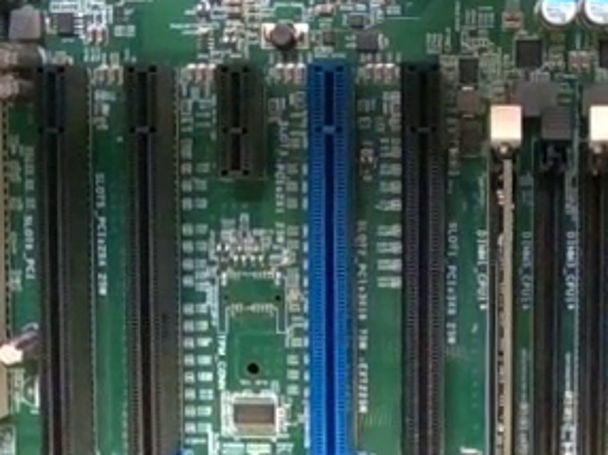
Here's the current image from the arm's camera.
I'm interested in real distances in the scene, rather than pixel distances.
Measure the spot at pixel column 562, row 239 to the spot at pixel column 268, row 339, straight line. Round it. roughly 7 centimetres
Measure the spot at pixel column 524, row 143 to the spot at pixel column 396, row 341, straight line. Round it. roughly 5 centimetres
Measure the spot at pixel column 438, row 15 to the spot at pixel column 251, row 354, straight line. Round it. roughly 9 centimetres
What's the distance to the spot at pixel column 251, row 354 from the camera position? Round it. roughly 20 centimetres
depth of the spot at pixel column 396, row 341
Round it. roughly 19 centimetres
